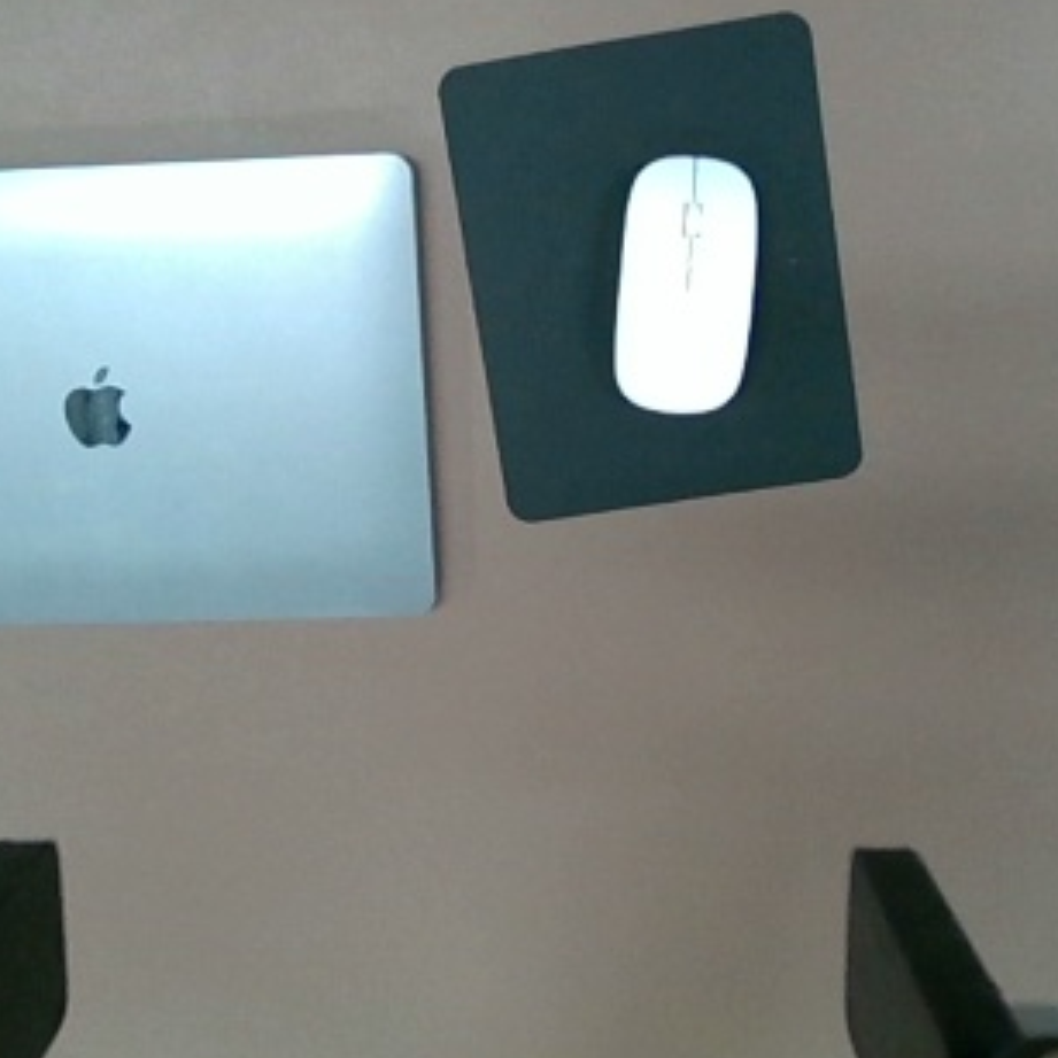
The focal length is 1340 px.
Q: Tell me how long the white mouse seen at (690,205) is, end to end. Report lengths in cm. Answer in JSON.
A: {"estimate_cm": 10.9}
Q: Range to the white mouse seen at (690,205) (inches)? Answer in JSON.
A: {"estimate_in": 22.4}
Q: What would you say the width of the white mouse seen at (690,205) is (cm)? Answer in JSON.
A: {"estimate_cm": 5.6}
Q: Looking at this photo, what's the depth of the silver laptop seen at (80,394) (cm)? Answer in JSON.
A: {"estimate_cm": 61.0}
